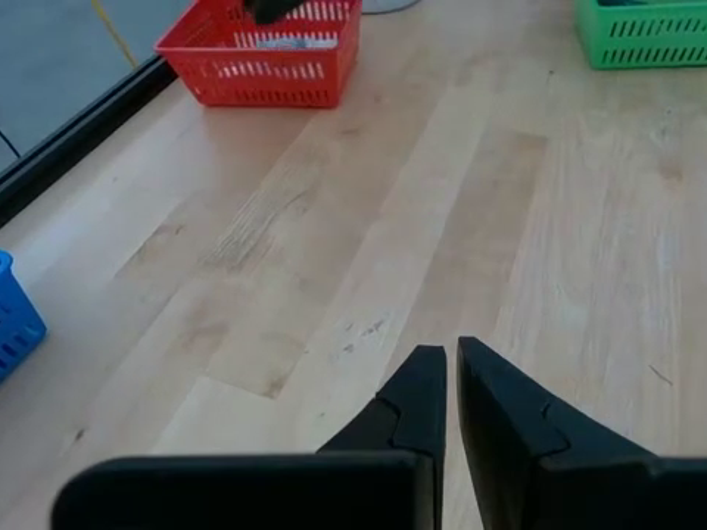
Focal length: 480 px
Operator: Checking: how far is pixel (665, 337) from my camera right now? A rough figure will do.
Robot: 0.23 meters.
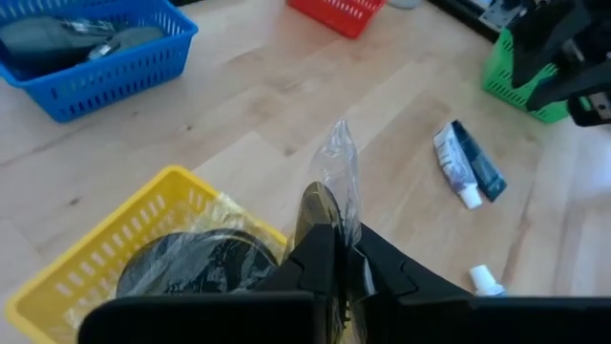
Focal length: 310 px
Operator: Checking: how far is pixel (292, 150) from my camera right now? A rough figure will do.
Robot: 0.32 meters.
